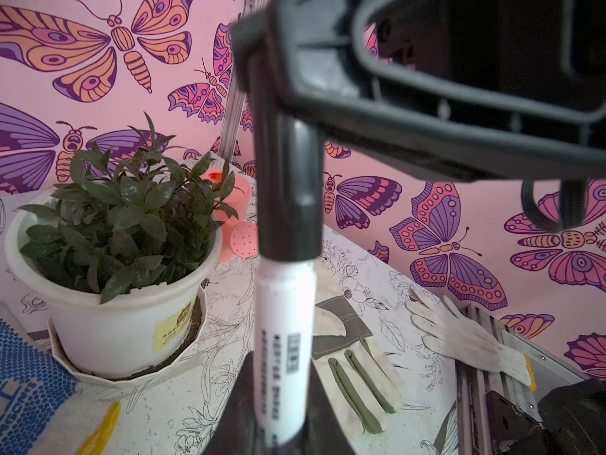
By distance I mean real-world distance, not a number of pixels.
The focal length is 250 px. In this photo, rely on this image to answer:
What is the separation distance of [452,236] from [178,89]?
2.192 feet

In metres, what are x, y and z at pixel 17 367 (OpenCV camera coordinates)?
(-0.264, 0.121, 0.210)

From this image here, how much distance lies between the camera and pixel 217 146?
2.402 ft

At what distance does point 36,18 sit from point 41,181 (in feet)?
0.752

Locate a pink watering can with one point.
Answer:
[244,240]

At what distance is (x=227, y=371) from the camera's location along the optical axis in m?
0.299

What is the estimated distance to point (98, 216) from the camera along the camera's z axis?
0.185 meters

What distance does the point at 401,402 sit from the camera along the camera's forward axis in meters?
0.349

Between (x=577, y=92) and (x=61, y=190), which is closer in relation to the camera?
(x=577, y=92)

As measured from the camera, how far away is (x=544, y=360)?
1.809 feet

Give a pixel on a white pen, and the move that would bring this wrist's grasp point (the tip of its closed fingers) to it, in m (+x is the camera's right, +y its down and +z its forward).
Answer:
(284,334), offset (0.007, -0.028, -0.040)

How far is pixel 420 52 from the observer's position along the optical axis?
0.081 metres

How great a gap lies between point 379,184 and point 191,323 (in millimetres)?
479

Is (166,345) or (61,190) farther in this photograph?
(166,345)

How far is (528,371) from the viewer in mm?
490

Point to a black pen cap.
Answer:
(289,189)

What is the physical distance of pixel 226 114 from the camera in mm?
696

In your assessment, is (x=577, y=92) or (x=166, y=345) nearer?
(x=577, y=92)

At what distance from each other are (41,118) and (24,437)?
1.326 feet

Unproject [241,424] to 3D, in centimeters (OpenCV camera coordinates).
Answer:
(-1.6, 4.7, 6.5)
